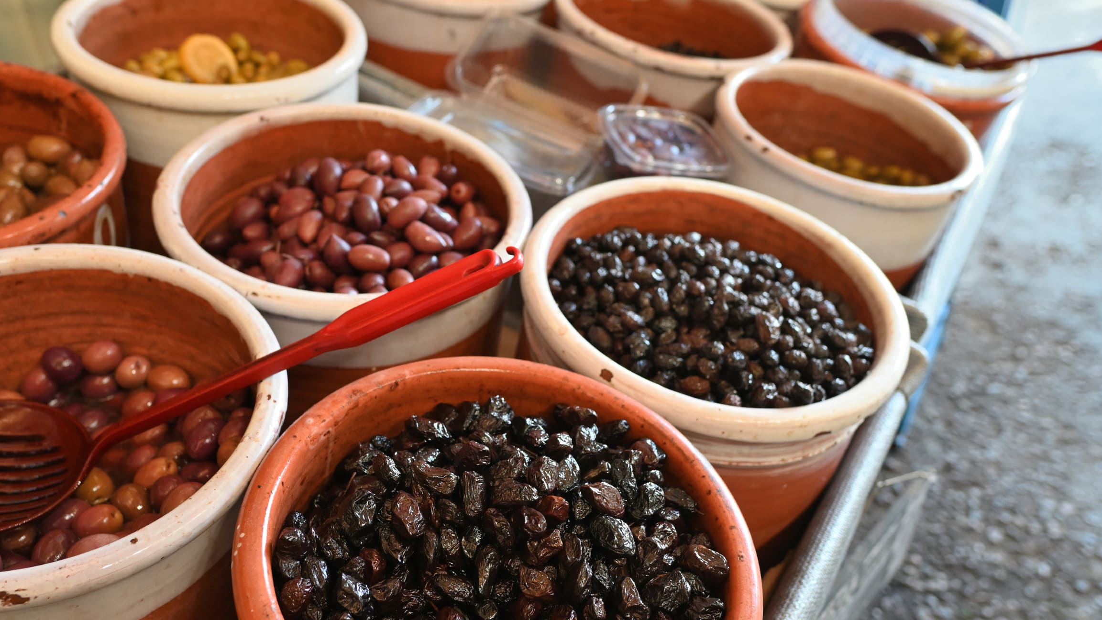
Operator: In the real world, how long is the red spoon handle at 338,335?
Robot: 25.3 centimeters
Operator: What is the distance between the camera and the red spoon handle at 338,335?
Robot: 56.0 centimeters
